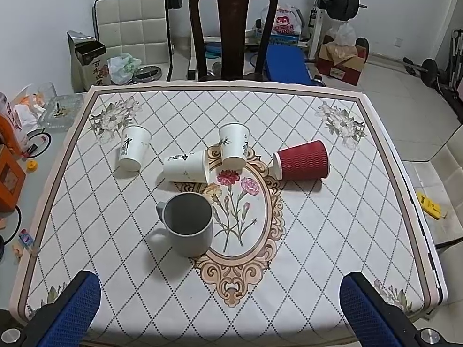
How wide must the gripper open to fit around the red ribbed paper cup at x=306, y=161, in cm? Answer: 7.5 cm
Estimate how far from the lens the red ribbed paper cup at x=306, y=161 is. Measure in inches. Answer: 23.3 in
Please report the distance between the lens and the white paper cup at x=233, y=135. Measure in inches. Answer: 25.0 in
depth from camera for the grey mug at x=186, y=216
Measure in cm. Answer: 51.5 cm
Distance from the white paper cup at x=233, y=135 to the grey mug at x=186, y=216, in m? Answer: 0.224 m
